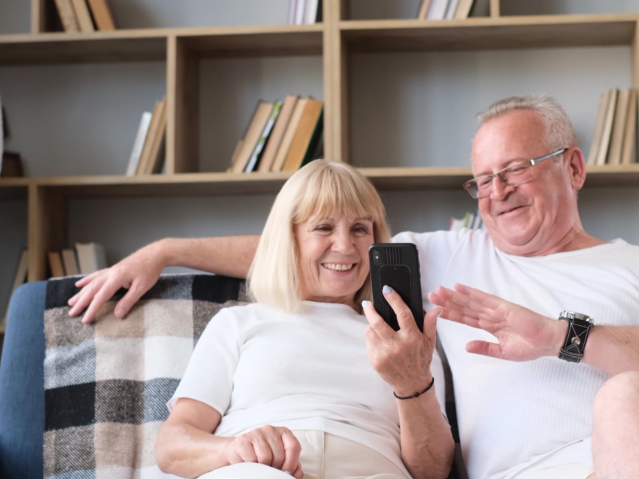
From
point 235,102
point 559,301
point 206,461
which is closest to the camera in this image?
point 206,461

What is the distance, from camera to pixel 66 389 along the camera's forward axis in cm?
152

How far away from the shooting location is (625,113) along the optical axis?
7.38 feet

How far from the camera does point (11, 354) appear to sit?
153 centimetres

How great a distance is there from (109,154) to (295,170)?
804 mm

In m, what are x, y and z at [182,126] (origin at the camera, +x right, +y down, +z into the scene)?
(-0.49, -0.40, 2.39)

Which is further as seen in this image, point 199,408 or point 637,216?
point 637,216

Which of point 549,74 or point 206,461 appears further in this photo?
point 549,74

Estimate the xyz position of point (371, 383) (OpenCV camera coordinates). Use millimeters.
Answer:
(105, 287, 1349)

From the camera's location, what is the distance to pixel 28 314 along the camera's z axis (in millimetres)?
1561

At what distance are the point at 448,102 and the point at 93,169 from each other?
1384 mm

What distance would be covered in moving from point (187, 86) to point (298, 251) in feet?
4.09

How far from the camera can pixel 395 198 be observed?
8.29ft

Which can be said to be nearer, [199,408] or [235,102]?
[199,408]

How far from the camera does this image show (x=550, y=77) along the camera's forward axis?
250 centimetres

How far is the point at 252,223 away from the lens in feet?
8.43

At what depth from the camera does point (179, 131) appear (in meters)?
2.35

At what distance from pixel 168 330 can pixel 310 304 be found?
0.36 meters

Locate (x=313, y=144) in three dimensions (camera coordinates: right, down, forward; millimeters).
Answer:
(-22, -328, 2324)

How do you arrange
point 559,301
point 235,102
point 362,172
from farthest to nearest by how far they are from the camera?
point 235,102 → point 362,172 → point 559,301

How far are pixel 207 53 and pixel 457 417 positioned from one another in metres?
1.67

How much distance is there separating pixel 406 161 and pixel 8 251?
1569 mm

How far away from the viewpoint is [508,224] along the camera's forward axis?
60.8 inches
